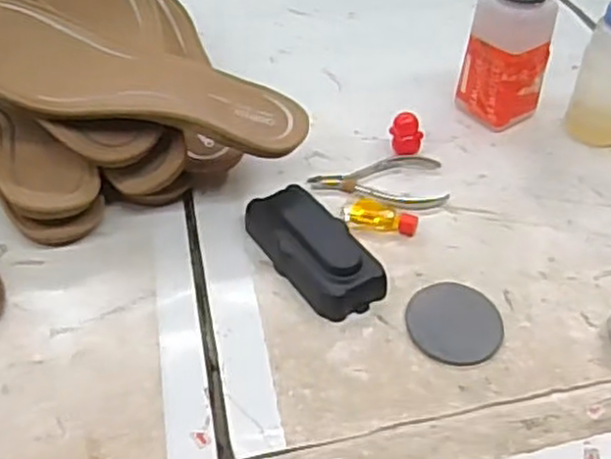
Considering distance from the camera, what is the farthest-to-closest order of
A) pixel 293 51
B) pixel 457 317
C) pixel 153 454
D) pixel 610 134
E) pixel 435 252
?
pixel 293 51 → pixel 610 134 → pixel 435 252 → pixel 457 317 → pixel 153 454

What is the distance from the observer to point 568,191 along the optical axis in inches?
20.73

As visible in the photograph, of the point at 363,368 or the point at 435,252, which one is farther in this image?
the point at 435,252

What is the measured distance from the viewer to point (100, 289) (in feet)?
1.49

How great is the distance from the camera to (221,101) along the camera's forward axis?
0.48 meters

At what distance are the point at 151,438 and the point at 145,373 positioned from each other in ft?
0.13

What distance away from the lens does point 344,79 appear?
63.3 centimetres

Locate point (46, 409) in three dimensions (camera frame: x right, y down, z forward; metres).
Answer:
(-0.137, 0.094, 0.394)

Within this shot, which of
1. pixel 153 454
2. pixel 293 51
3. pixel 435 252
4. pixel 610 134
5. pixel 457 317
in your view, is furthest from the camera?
pixel 293 51

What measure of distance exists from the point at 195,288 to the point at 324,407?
0.379 ft

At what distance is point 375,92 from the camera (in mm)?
618

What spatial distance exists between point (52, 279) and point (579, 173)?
0.39m

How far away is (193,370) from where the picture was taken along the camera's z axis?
414 mm

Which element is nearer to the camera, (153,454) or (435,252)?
(153,454)

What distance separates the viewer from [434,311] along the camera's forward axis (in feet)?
1.45

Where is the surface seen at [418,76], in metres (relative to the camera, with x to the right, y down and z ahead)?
(0.103, -0.140, 0.636)

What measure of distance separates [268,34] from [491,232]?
31.4cm

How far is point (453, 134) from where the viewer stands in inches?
22.72

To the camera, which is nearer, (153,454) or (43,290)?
(153,454)

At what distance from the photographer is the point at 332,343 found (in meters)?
0.43

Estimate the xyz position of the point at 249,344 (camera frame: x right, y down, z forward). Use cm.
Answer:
(-3.2, 6.7, 42.5)

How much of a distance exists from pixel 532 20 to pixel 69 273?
0.38 meters

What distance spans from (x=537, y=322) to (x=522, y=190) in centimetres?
12.5
